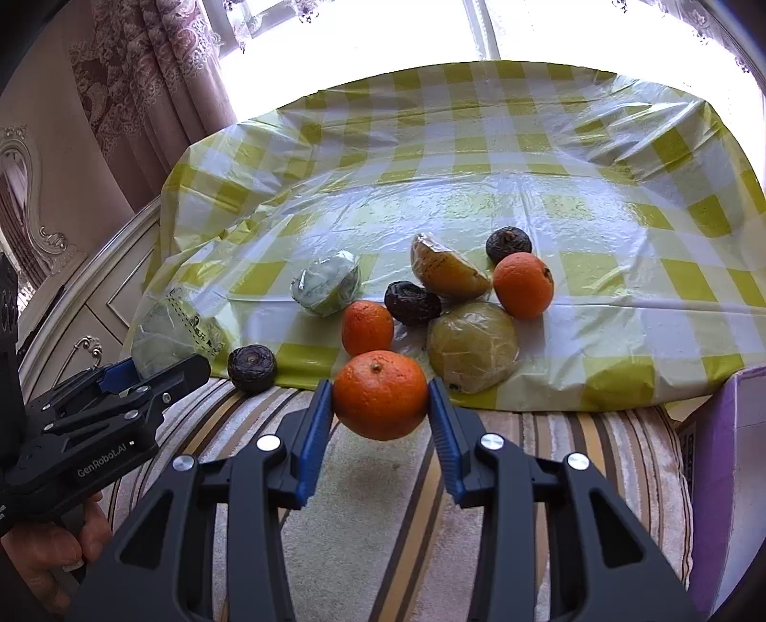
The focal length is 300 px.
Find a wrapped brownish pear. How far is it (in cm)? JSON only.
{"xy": [450, 269], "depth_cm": 17.3}
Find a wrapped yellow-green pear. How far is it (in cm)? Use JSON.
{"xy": [472, 347], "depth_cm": 15.9}
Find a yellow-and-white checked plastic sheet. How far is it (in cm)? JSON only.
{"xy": [622, 295], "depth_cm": 17.2}
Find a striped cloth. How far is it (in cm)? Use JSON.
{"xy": [365, 502], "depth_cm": 11.5}
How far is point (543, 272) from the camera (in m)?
0.164
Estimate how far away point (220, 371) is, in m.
0.234
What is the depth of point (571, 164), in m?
0.329
